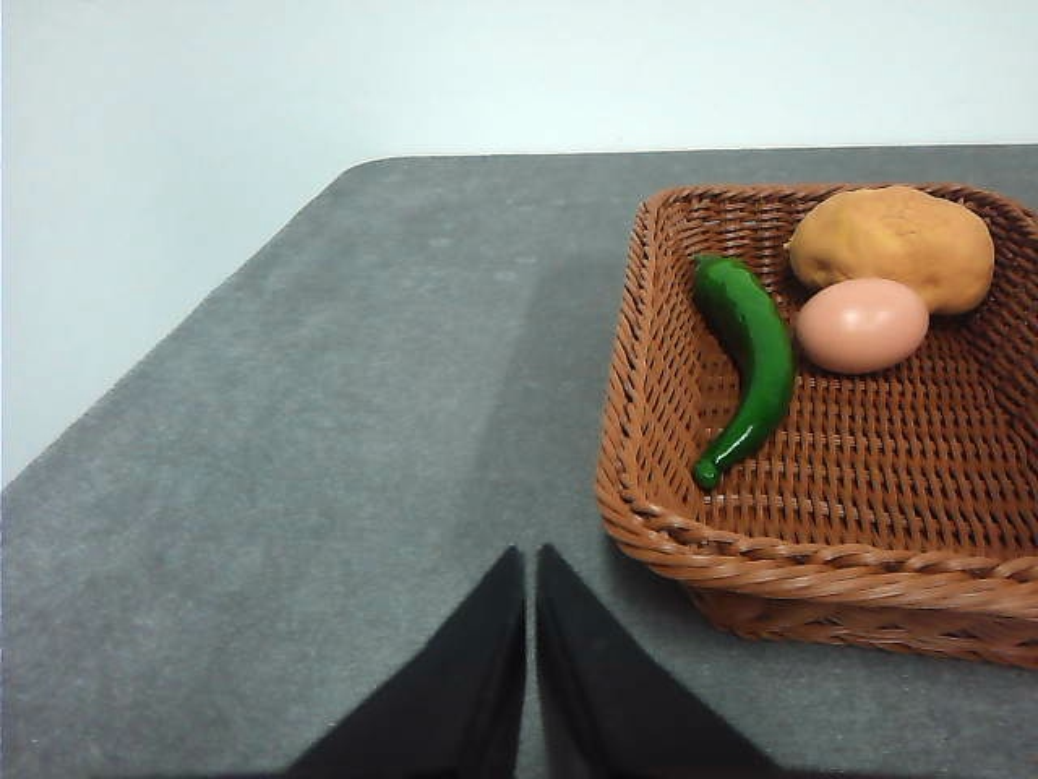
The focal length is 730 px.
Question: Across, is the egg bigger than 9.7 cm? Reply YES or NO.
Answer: NO

